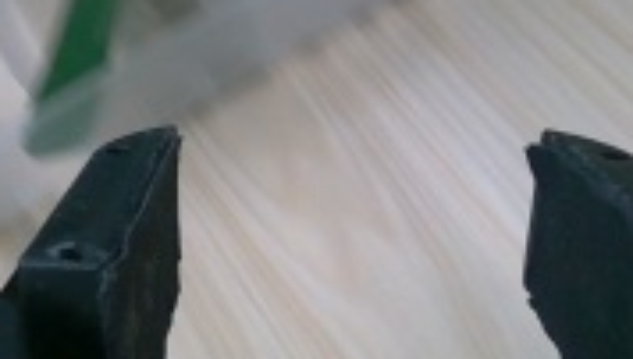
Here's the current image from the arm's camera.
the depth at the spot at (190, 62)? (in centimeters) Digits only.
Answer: 26.9
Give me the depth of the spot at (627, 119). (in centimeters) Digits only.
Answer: 26.7
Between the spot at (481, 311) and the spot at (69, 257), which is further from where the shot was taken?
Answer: spot at (481, 311)
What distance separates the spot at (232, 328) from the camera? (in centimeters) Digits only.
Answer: 25.2
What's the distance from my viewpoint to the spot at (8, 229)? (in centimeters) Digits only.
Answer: 28.5
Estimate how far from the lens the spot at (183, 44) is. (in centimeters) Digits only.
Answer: 25.9
